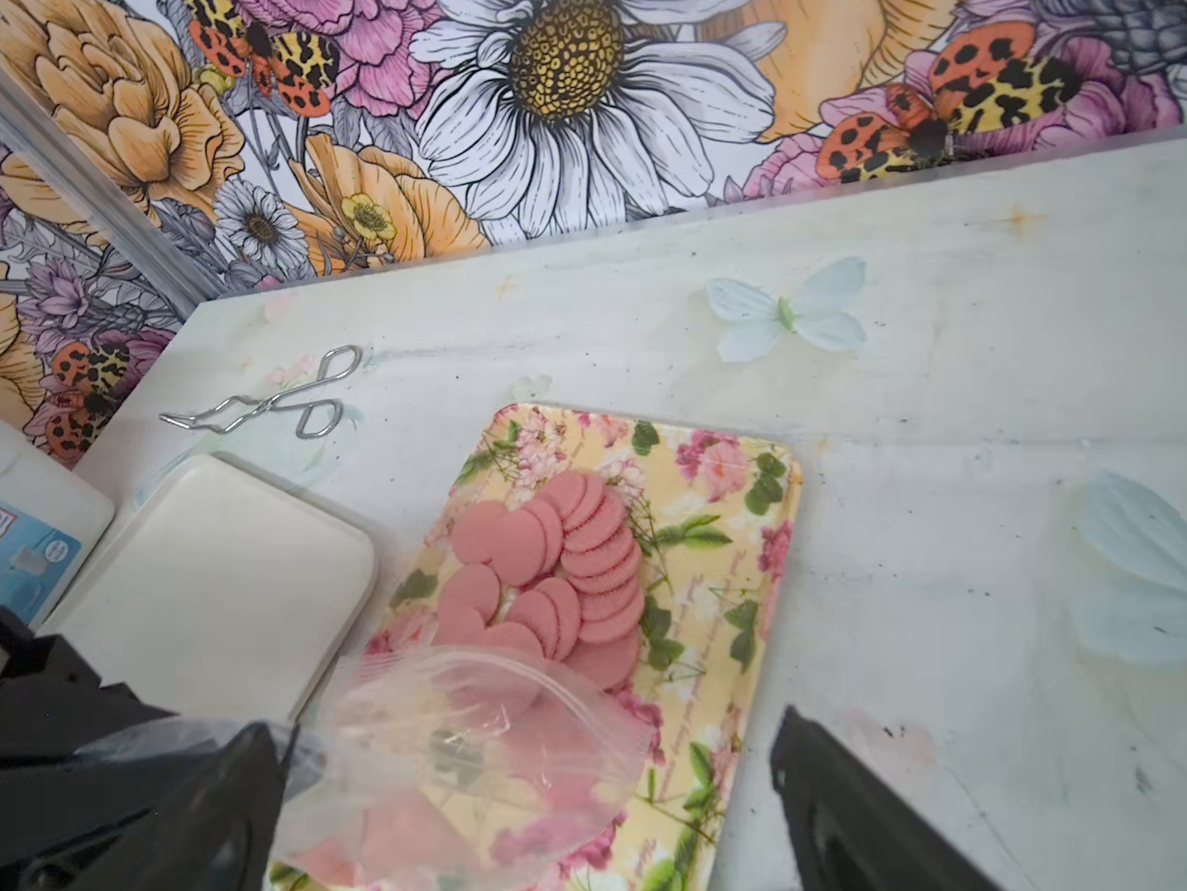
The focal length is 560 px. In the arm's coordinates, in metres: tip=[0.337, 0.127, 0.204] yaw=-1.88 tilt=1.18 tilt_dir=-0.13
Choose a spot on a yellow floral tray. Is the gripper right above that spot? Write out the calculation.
Yellow floral tray: at (707, 490)
Where the gripper would land: (706, 845)
Gap right in the image ≈ 0.028 m
Gap up in the image ≈ 0.161 m
Image right, in the arm's axes = (cos(yaw), sin(yaw)) = (cos(-1.88), sin(-1.88)) = (-0.304, -0.953)
Image up, in the arm's axes = (-sin(yaw), cos(yaw)) = (0.953, -0.304)
Move = gap right × image right + gap up × image up = 0.028 × (-0.304, -0.953) + 0.161 × (0.953, -0.304) = (0.145, -0.076) m
Target = tip + move = (0.337, 0.127) + (0.145, -0.076) = (0.482, 0.051) m
Distance to move = √(0.145² + (-0.076)²) = 0.164 m
Lined up (within 0.02 m)? 0.164 ≥ 0.02, so no
